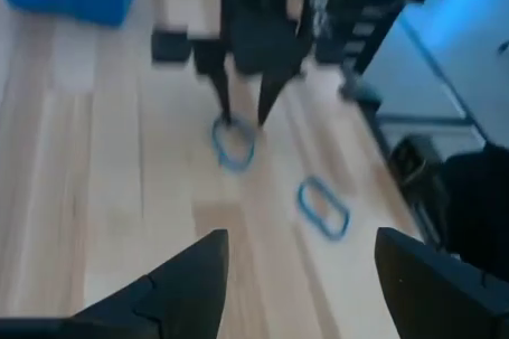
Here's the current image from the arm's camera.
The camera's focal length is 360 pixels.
Aiming the tool tip at the blue basket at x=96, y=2 without moving forward requires 8.6 inches to the left and 4.3 inches up.
Measured from the camera, the blue basket is 16.5 inches away.
